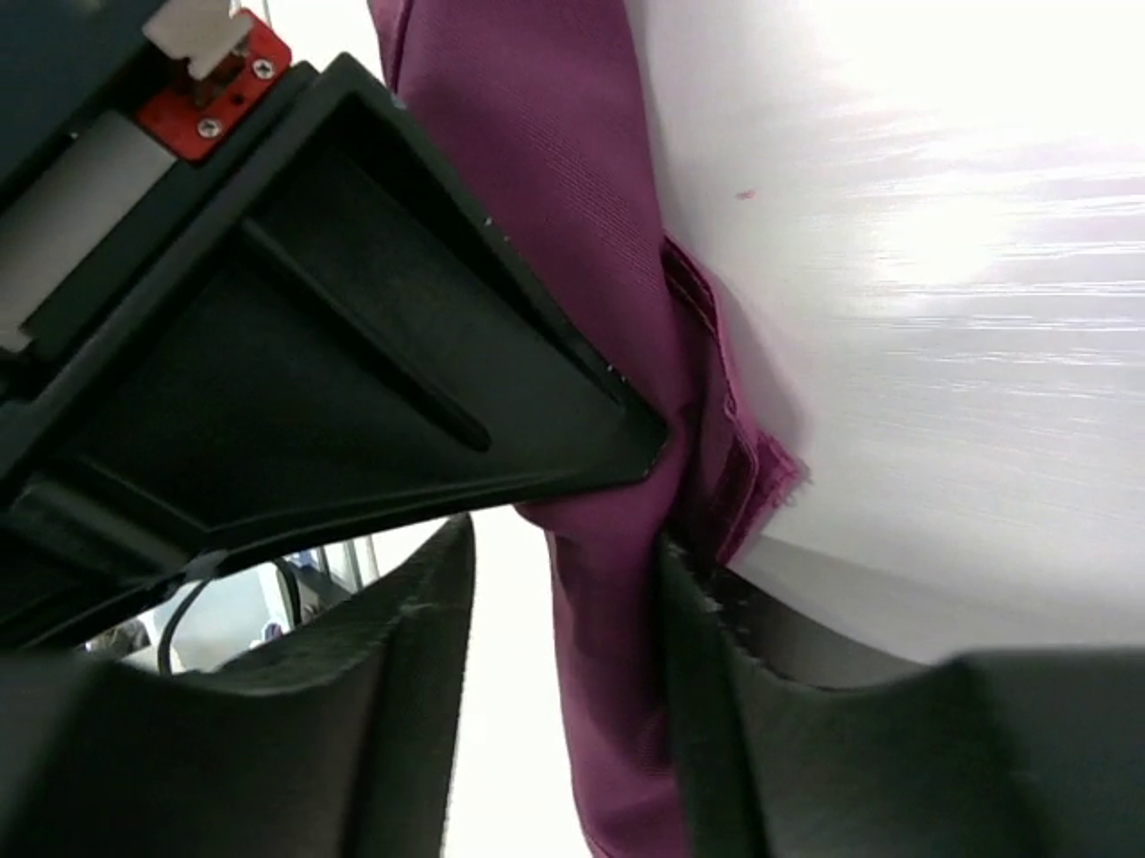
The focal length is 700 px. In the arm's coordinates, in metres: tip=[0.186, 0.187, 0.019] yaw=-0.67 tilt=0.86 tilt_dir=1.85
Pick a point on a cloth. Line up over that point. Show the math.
Cloth: pixel (523, 88)
Spot straight below the gripper: (615, 497)
Error right in the image ≈ -0.004 m
Error up in the image ≈ 0.085 m
Image right, in the arm's axes = (cos(yaw), sin(yaw)) = (cos(-0.67), sin(-0.67)) = (0.784, -0.621)
Image up, in the arm's axes = (-sin(yaw), cos(yaw)) = (0.621, 0.784)
Move = error right × image right + error up × image up = -0.004 × (0.784, -0.621) + 0.085 × (0.621, 0.784) = (0.050, 0.069) m
Goal = tip + move = (0.186, 0.187) + (0.050, 0.069) = (0.236, 0.256) m
Distance to move = √(0.050² + 0.069²) = 0.085 m
Lined up before moving (within 0.02 m)? 0.085 ≥ 0.02, so no
